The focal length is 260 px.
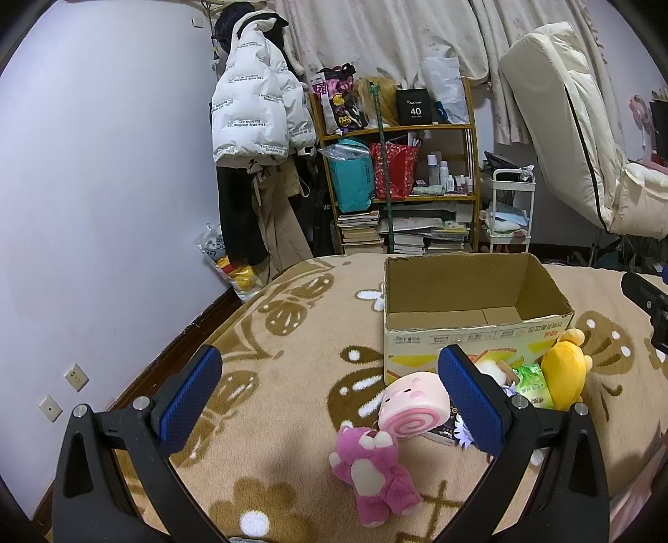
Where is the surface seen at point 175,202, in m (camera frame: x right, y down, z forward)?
(-0.716, -0.322, 1.004)

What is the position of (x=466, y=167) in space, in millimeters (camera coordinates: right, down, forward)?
(682, -531, 1093)

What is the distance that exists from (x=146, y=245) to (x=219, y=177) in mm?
439

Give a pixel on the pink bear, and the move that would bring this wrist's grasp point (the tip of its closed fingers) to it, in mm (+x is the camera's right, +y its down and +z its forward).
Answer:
[373,474], offset (40, 151, 51)

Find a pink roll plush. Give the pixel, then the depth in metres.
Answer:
(413,411), 0.214 metres

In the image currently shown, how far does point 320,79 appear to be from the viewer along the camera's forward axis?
86.5cm

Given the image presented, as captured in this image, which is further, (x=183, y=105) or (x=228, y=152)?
(x=183, y=105)

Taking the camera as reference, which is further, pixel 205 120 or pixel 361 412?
pixel 205 120

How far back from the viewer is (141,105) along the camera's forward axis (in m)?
0.731

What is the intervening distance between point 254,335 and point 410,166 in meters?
0.940

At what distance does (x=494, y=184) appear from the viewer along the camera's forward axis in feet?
2.581

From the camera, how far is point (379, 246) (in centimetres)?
120.6

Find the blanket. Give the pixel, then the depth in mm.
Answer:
[292,367], 361 mm

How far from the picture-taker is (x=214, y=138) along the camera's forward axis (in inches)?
28.58

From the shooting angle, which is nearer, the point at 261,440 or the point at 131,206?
the point at 261,440

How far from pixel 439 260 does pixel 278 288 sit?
37.5cm

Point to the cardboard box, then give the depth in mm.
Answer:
(471, 317), 369 mm

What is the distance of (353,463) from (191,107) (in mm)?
1490

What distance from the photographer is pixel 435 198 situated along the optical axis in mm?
1031

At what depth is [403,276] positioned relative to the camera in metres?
0.369

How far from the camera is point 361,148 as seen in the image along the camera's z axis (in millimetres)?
1002
